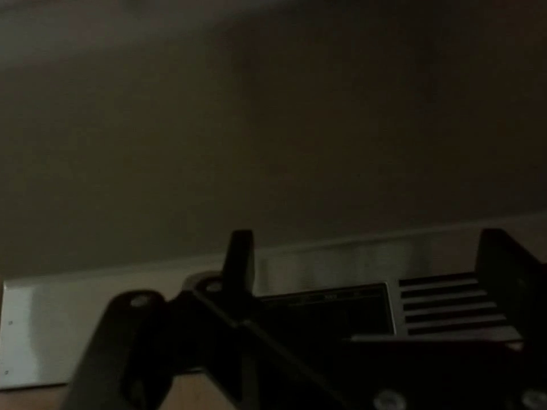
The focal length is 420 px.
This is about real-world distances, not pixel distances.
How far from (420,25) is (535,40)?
0.150 feet

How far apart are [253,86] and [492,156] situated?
119mm

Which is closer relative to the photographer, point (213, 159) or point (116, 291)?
point (213, 159)

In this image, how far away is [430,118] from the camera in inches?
7.02

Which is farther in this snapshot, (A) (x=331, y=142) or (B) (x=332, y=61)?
(A) (x=331, y=142)

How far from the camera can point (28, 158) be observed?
0.628ft

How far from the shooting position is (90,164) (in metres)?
0.195

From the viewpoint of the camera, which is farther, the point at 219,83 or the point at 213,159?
the point at 213,159

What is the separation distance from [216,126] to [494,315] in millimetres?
173

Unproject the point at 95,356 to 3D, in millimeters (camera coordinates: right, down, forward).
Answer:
(-37, 32, 89)

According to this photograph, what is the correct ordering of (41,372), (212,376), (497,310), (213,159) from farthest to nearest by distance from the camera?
(41,372), (497,310), (213,159), (212,376)

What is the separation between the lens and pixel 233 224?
231 millimetres

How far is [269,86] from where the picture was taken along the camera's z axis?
16.5 centimetres

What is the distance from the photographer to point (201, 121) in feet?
0.581

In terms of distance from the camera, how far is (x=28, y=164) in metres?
0.195

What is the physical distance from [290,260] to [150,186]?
0.090 meters

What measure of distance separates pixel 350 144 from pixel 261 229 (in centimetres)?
7.5

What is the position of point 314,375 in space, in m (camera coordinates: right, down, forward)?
(0.008, 0.031, 0.077)

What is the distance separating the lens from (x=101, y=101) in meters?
0.169

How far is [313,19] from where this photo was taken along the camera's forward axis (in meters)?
0.145

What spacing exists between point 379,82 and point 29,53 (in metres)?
0.131

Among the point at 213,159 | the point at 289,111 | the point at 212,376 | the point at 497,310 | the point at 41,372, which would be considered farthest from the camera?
the point at 41,372

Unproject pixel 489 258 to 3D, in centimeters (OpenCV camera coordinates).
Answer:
(7.9, 1.9, 14.9)
